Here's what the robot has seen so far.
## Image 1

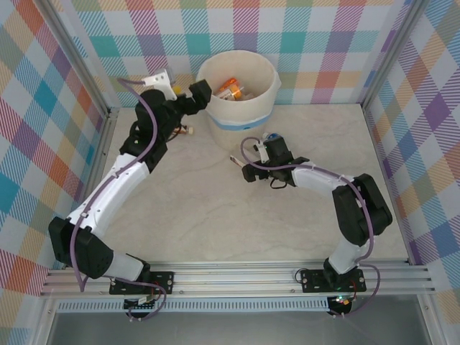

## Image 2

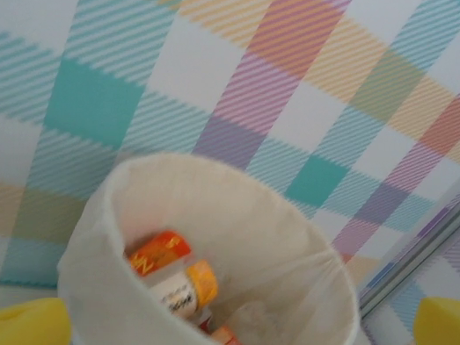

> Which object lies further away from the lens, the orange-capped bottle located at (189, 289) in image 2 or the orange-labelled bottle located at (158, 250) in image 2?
the orange-labelled bottle
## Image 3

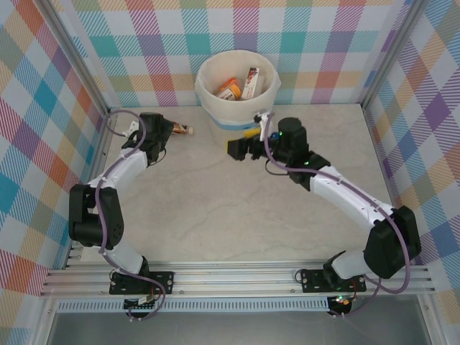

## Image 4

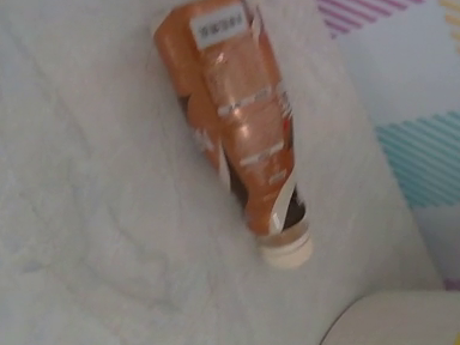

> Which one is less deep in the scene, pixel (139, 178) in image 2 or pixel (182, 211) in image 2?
pixel (139, 178) in image 2
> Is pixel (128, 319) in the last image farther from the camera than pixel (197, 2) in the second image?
no
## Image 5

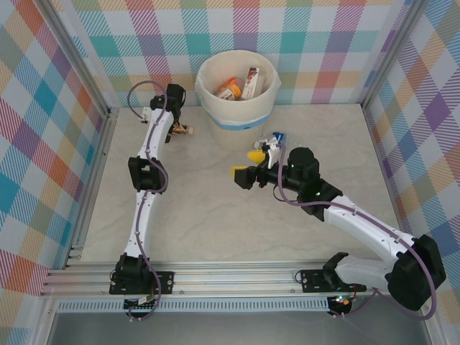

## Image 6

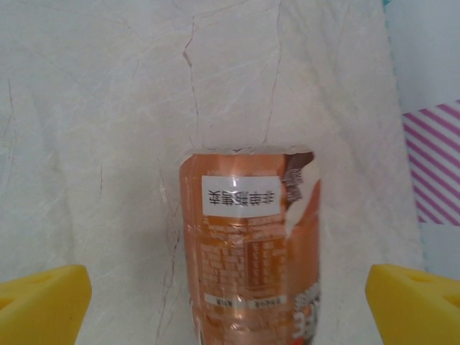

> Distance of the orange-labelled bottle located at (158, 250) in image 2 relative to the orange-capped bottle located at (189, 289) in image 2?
approx. 3.2 in
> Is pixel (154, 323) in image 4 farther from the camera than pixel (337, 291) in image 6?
yes
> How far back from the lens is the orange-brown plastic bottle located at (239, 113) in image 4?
approx. 9.3 in
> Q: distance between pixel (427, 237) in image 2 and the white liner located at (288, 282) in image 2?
approx. 19.9 in
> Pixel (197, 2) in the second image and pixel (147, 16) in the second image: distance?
approx. 2.1 in
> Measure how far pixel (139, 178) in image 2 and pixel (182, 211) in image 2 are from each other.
approx. 3.8 in
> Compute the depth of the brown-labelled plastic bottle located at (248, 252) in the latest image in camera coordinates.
approx. 3.8 in
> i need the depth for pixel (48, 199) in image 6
approx. 5.0 in
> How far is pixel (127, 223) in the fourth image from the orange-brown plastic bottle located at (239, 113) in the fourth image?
approx. 3.2 in
